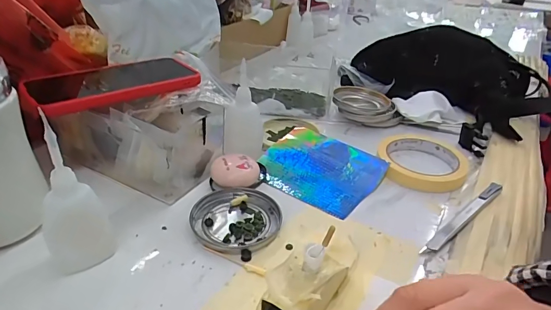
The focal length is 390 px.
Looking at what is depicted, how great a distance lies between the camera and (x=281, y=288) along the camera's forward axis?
243 mm

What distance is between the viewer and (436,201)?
1.298 ft

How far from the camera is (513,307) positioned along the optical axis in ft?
0.572

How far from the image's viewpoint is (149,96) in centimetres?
39.7

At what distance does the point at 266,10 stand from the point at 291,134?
0.358m

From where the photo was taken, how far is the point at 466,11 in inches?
54.09

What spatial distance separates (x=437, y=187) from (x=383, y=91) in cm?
19.4

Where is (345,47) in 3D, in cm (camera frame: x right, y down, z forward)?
(20.0, -30.9, 111.1)

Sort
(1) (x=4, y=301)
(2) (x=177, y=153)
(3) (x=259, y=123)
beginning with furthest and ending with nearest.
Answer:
(3) (x=259, y=123)
(2) (x=177, y=153)
(1) (x=4, y=301)

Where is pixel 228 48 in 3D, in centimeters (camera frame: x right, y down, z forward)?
(-7.2, -16.3, 59.0)

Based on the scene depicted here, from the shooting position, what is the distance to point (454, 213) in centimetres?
37.4

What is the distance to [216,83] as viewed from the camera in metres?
0.462

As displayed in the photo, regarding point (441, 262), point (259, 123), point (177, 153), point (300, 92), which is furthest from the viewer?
point (300, 92)

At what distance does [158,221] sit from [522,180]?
375 mm

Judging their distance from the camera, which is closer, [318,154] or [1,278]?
[1,278]

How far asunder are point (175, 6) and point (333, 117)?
25.4 cm

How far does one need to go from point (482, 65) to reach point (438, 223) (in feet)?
1.083

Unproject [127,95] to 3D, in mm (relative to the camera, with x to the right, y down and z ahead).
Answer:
(-147, -59, 385)

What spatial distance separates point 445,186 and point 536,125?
24.8cm

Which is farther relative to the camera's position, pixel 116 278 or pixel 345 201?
pixel 345 201

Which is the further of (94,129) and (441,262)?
(94,129)

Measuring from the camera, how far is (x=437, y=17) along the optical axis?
1.768m

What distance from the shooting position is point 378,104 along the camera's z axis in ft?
1.787
